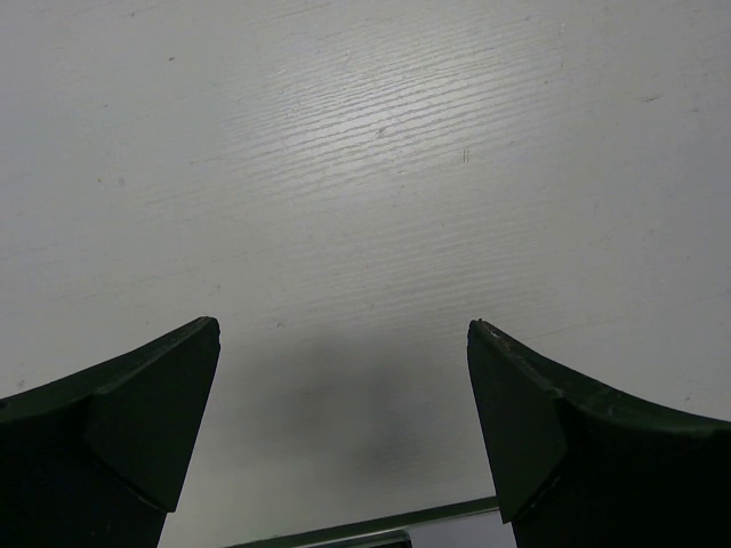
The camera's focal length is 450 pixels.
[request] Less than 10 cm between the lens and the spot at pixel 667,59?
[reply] no
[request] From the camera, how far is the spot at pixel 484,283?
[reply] around 25.6 cm
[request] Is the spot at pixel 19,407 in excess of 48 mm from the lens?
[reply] yes
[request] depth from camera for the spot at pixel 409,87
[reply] around 24.4 cm
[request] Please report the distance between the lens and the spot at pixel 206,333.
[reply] around 13.9 cm
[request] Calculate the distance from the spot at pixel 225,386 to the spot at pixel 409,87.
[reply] around 20.3 cm
